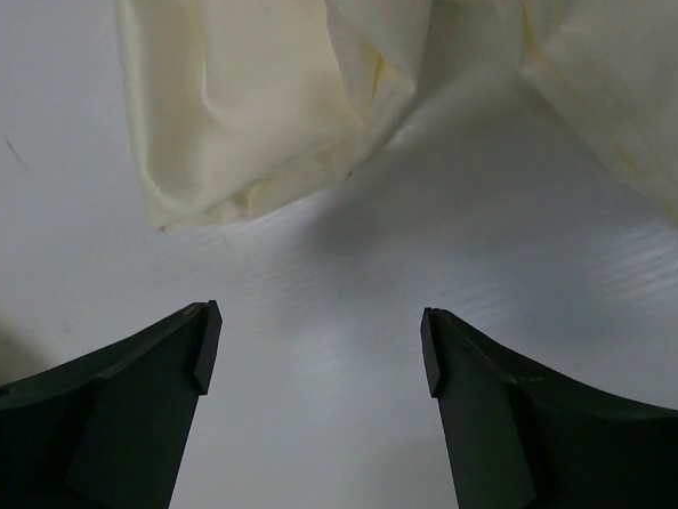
What's the camera's distance to the surface at (253,192)? I need it in centimeters. A rough figure will do. Just the number.
Answer:
18
What's the camera's distance to the surface at (112,236)? I need it in centimeters. A rough figure will do. Just the number.
Answer:
21
What's the camera's distance to the surface at (404,113)? I need it in centimeters. A rough figure will do. Just the number.
Answer:
17
What's the camera's distance to the surface at (644,277)? I need it in centimeters. A rough figure will do. Just the number.
Answer:
17
